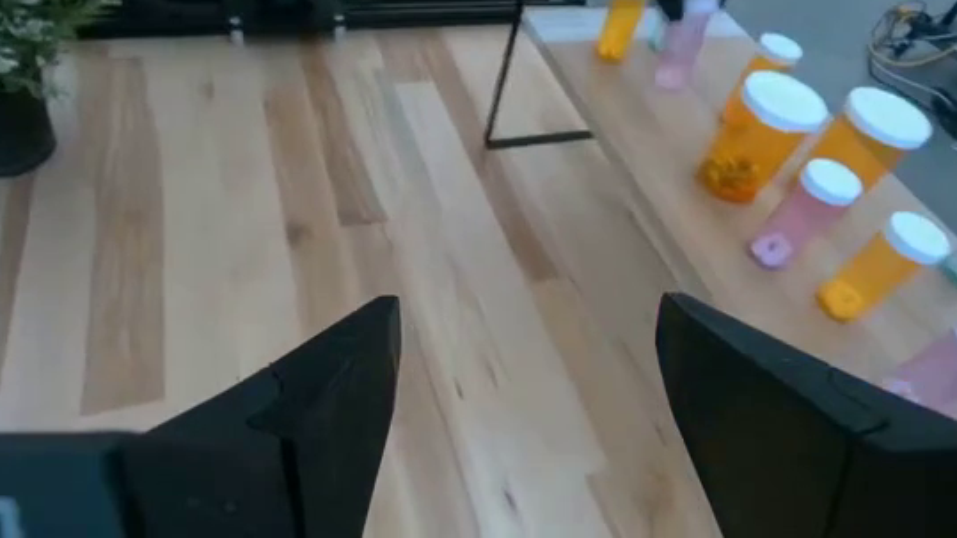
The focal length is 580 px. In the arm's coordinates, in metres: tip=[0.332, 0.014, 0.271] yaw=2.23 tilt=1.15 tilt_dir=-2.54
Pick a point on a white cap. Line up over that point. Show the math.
White cap: at (886, 118)
Where the gripper would land: below the picture
Error right in the picture ≈ 0.224 m
Error up in the picture ≈ 0.199 m
Picture right, in the arm's axes = (cos(yaw), sin(yaw)) = (cos(2.23), sin(2.23)) = (-0.612, 0.790)
Picture up, in the arm's axes = (-sin(yaw), cos(yaw)) = (-0.790, -0.612)
Move = error right × picture right + error up × picture up = 0.224 × (-0.612, 0.790) + 0.199 × (-0.790, -0.612) = (-0.294, 0.055) m
New position = tip + move = (0.332, 0.014) + (-0.294, 0.055) = (0.038, 0.069) m
Length of the move = √((-0.294)² + 0.055²) = 0.299 m
Lined up to begin with (within 0.02 m)? 0.299 ≥ 0.02, so no
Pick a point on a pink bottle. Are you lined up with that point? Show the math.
Pink bottle: at (828, 190)
Where the gripper would land: below the picture
Error right in the picture ≈ 0.165 m
Error up in the picture ≈ 0.139 m
Picture right, in the arm's axes = (cos(yaw), sin(yaw)) = (cos(2.23), sin(2.23)) = (-0.612, 0.790)
Picture up, in the arm's axes = (-sin(yaw), cos(yaw)) = (-0.790, -0.612)
Move = error right × picture right + error up × picture up = 0.165 × (-0.612, 0.790) + 0.139 × (-0.790, -0.612) = (-0.211, 0.045) m
New position = tip + move = (0.332, 0.014) + (-0.211, 0.045) = (0.121, 0.059) m
Length of the move = √((-0.211)² + 0.045²) = 0.216 m
Lined up (within 0.02 m)? 0.216 ≥ 0.02, so no
